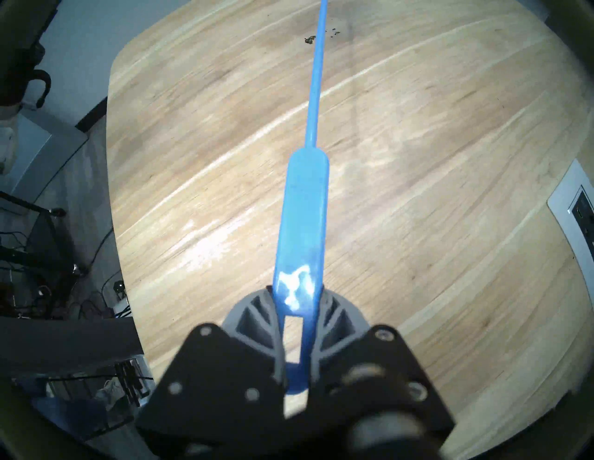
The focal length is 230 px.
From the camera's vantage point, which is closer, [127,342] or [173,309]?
[173,309]

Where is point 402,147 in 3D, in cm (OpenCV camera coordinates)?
(12.0, -8.6, 24.0)

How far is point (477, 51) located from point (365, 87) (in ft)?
0.679

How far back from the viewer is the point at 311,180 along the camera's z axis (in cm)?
12.2

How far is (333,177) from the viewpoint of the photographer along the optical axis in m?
0.245

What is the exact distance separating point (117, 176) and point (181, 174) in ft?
0.395

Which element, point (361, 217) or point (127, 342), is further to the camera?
point (127, 342)

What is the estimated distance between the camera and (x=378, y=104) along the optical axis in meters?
0.259

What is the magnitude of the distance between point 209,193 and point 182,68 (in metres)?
0.256

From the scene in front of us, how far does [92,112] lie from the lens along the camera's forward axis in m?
1.454

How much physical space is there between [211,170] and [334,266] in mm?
187

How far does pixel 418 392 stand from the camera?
0.168 ft

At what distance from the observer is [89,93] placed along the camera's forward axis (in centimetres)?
132.2

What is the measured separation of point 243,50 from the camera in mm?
325

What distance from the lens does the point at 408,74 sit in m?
0.264

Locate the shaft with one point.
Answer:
[317,64]

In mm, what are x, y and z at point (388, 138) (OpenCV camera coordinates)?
(107, -97, 246)

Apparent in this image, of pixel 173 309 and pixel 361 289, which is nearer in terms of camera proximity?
pixel 361 289
